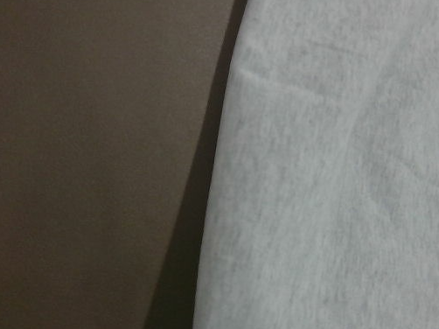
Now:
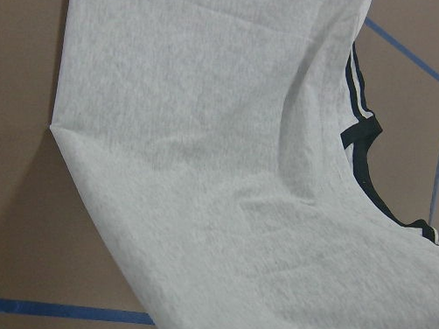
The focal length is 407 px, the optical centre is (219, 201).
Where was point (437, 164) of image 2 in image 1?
out of view
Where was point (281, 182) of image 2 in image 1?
out of view
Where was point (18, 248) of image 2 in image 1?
out of view
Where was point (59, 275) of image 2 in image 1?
out of view
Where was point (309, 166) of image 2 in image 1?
out of view
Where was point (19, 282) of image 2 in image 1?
out of view
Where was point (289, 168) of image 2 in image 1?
out of view
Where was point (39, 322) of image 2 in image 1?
out of view
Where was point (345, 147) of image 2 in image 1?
out of view
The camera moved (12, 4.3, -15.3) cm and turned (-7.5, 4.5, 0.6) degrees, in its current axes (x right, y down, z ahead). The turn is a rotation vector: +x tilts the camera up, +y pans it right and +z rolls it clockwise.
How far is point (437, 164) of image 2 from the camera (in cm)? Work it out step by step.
Match in image 1: out of view, so can't triangulate
Depth by eye ≈ 62.9 cm
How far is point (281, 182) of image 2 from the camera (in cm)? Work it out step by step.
Match in image 1: out of view, so can't triangulate
Depth by eye ≈ 43.2 cm
